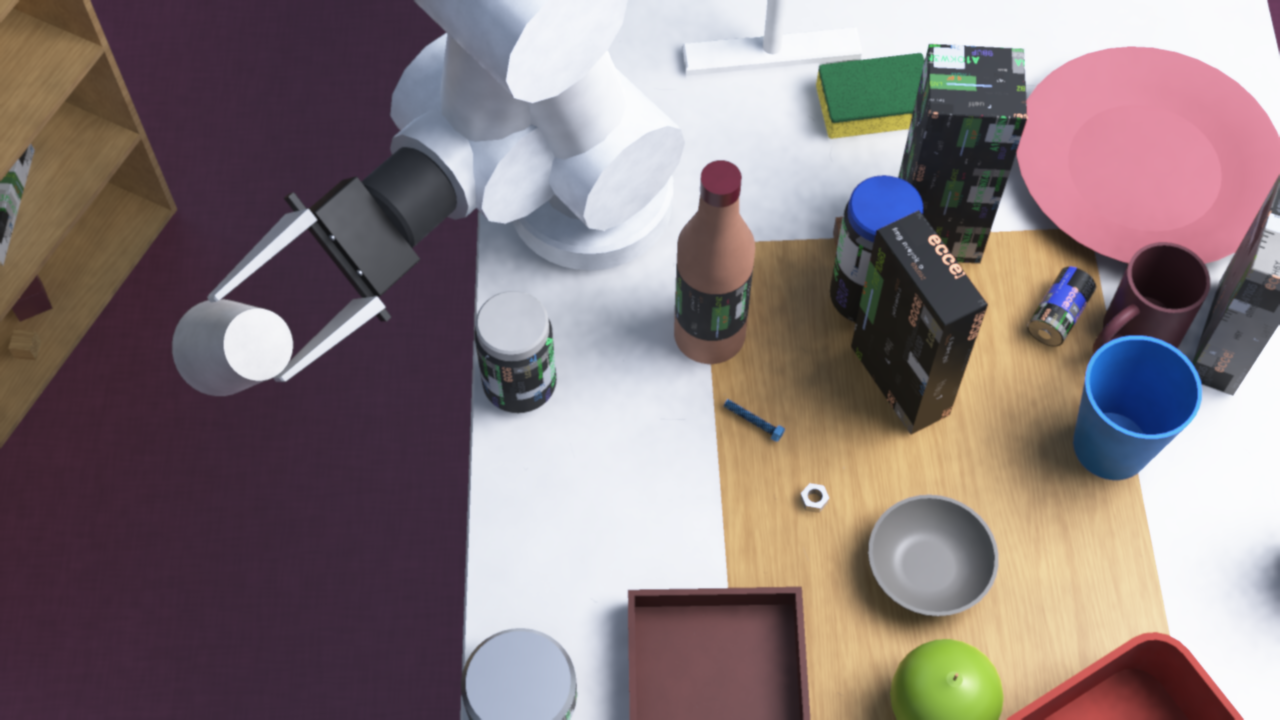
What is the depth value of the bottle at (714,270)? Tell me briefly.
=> The bottle at (714,270) is at a depth of 1.3 metres.
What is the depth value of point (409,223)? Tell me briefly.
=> Point (409,223) is at a depth of 1.4 metres.
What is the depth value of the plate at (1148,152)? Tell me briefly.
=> The plate at (1148,152) is at a depth of 1.6 metres.
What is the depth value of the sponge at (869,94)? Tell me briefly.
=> The sponge at (869,94) is at a depth of 1.6 metres.
